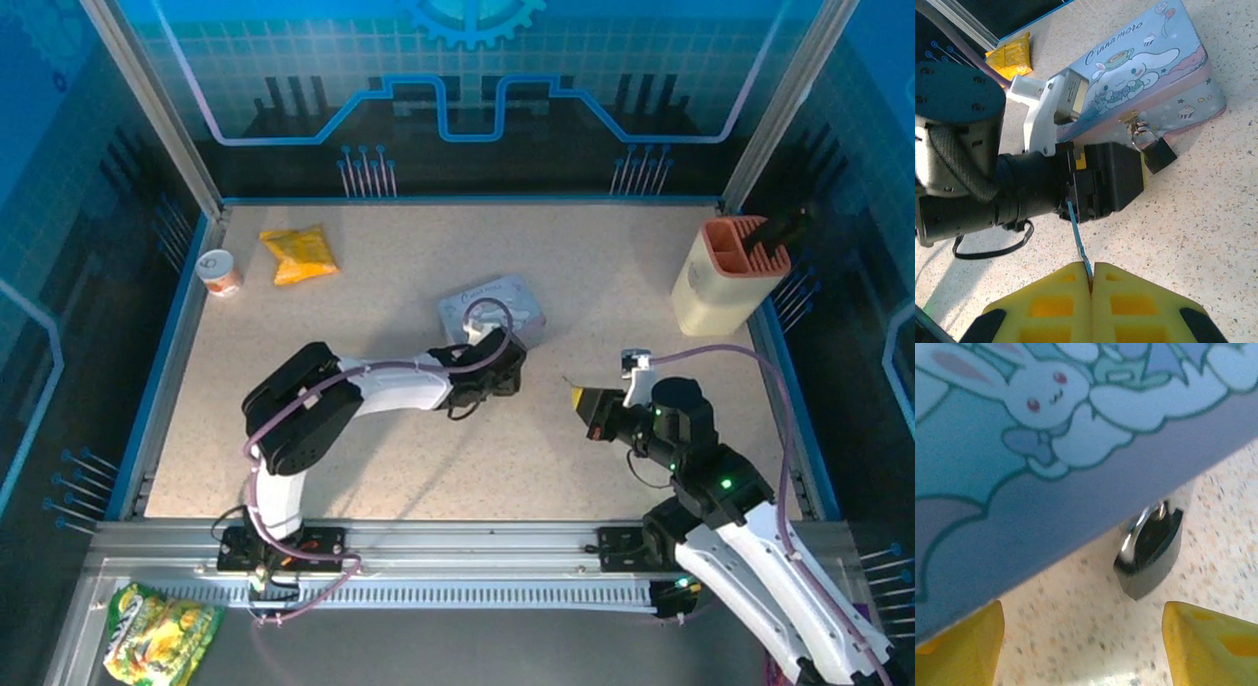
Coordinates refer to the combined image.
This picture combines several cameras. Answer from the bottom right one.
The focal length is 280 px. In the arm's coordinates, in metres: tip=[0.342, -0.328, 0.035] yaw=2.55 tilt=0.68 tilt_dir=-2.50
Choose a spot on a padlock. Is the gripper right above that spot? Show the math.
Padlock: pixel (1150, 554)
Going straight down, the gripper lands at: (1069, 606)
Error right in the picture ≈ 0.026 m
Error up in the picture ≈ 0.021 m
Picture right, in the arm's axes = (cos(yaw), sin(yaw)) = (cos(2.55), sin(2.55)) = (-0.830, 0.558)
Picture up, in the arm's axes = (-sin(yaw), cos(yaw)) = (-0.558, -0.830)
Move = error right × picture right + error up × picture up = 0.026 × (-0.830, 0.558) + 0.021 × (-0.558, -0.830) = (-0.033, -0.003) m
Target = tip + move = (0.342, -0.328) + (-0.033, -0.003) = (0.309, -0.331) m
Length of the move = √((-0.033)² + (-0.003)²) = 0.033 m
Lined up (within 0.02 m)? 0.033 ≥ 0.02, so no
